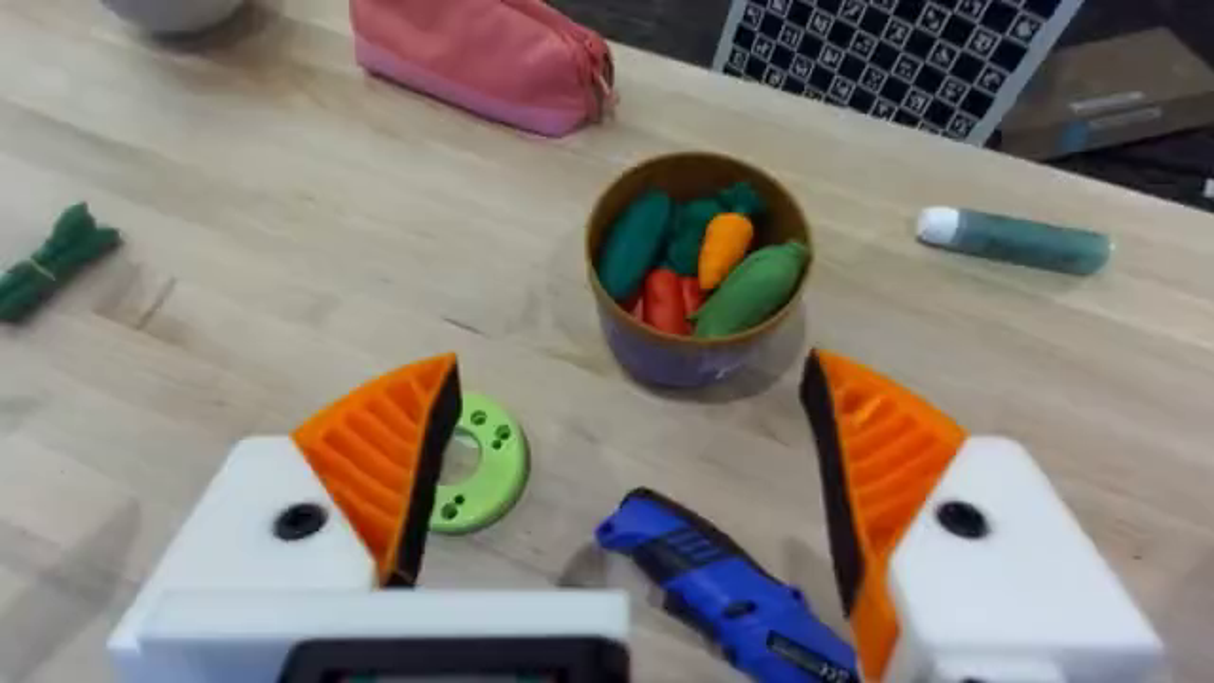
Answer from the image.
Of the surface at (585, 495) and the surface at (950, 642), the surface at (950, 642) is higher.
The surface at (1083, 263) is 0.016 m above the work surface.
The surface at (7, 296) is 0.022 m above the work surface.
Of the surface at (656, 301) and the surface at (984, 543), the surface at (984, 543) is higher.
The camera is 0.442 m above the work surface.
